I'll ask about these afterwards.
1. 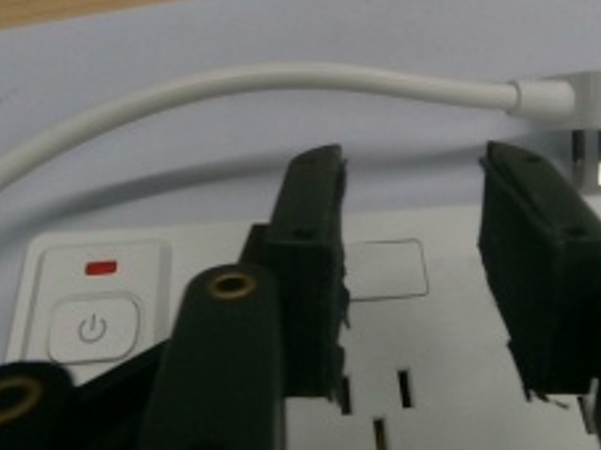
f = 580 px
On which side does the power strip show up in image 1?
right
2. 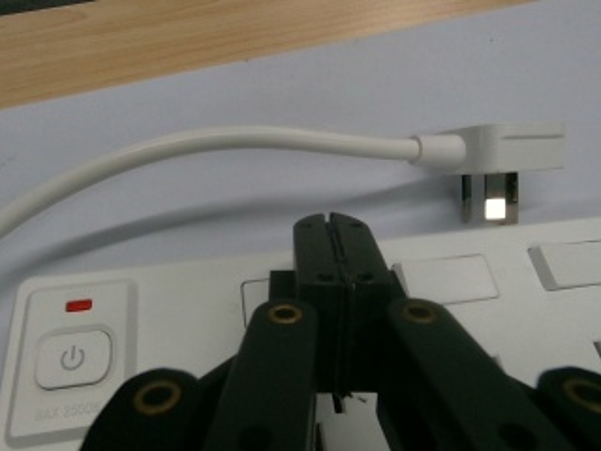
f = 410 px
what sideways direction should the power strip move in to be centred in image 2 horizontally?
left
